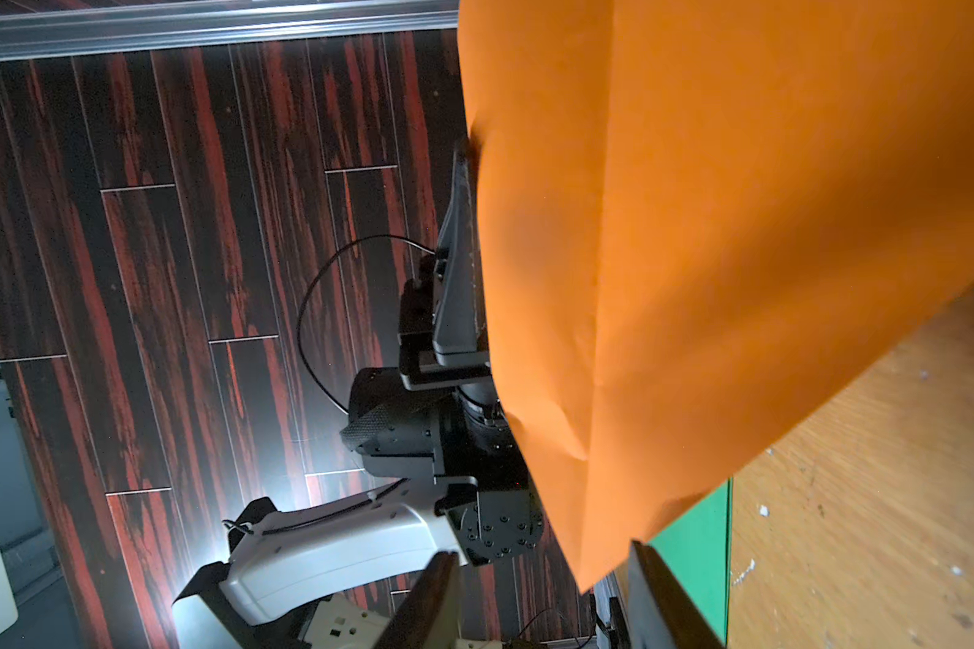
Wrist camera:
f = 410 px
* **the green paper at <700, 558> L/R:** Right
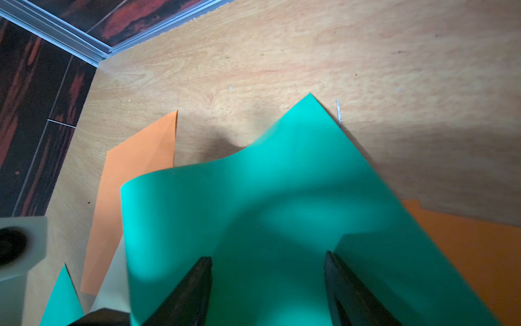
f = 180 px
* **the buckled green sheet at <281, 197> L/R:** Right
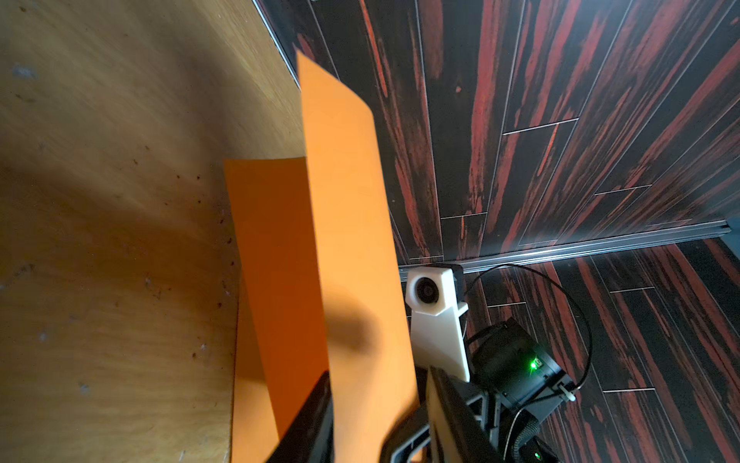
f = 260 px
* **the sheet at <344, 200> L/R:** Left
